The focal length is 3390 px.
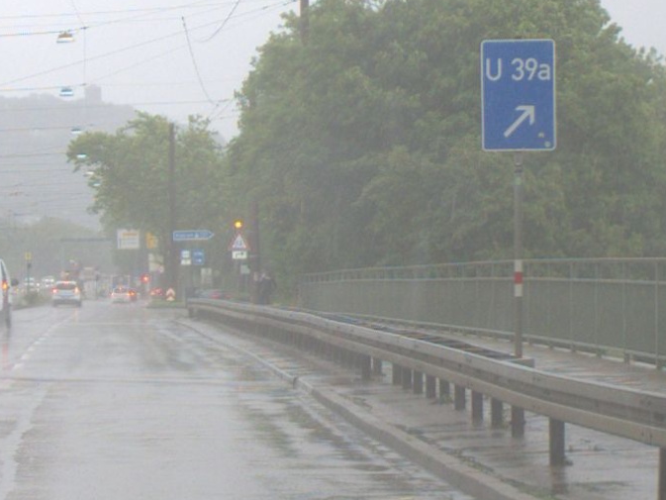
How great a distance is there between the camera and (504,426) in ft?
91.0

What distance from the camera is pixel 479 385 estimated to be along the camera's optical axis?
109 feet

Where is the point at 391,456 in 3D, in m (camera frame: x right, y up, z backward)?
(0.48, -1.68, -27.81)

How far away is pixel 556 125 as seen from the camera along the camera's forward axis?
91.0 feet

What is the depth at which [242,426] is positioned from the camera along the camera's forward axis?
2777 cm

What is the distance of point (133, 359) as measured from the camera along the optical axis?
91.2 feet

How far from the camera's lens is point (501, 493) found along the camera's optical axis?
27.8m

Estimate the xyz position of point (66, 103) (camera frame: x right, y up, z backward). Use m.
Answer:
(-2.17, 1.19, -27.70)

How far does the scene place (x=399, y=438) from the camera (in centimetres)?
2776

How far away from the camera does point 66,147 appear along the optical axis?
90.9 feet

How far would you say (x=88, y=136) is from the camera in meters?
27.6

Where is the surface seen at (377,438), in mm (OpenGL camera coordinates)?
(360, -1524, -27735)
